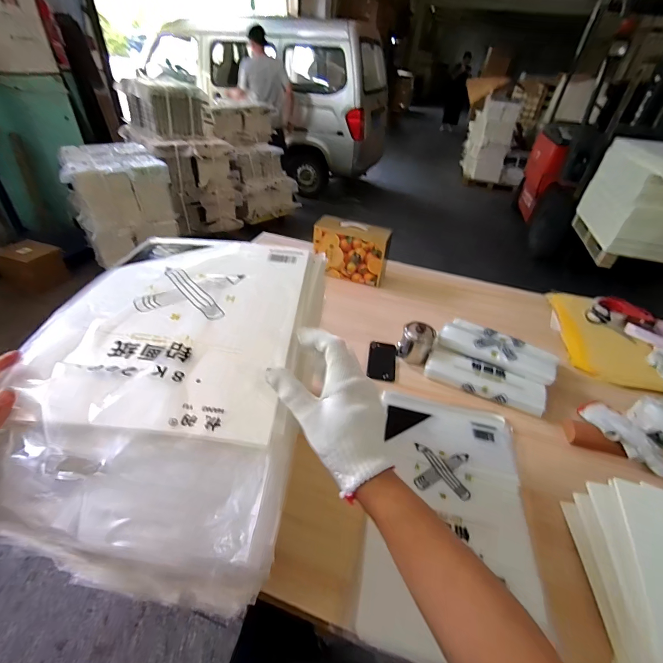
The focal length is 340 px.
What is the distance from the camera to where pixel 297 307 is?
453 millimetres

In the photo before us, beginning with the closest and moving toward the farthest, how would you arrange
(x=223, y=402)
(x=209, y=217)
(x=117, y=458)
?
1. (x=117, y=458)
2. (x=223, y=402)
3. (x=209, y=217)

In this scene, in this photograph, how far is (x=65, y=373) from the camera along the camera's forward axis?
0.319m

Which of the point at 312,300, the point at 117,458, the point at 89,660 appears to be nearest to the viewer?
the point at 117,458

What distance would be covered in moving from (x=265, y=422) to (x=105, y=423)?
5.27 inches

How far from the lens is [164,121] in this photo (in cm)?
220.4

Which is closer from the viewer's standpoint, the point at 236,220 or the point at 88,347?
the point at 88,347

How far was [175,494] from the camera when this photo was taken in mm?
259

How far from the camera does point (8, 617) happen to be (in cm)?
105.8

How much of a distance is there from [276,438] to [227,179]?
2623 mm

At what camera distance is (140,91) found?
7.121 feet

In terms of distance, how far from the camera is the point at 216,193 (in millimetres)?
2514

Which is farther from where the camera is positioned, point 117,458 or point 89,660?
point 89,660

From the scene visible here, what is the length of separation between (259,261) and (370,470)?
362 millimetres

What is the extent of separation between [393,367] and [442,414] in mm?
182

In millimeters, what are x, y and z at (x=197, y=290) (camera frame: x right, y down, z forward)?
(-176, -54, 450)

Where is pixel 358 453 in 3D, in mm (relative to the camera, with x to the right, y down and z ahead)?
(23, 106, 296)

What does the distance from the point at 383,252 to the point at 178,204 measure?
6.211ft

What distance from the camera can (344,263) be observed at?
1204 mm

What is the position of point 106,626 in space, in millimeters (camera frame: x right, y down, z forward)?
(-704, 922, 1067)

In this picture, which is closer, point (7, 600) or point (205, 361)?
point (205, 361)

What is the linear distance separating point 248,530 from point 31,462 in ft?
0.607

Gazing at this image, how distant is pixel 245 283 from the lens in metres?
0.479
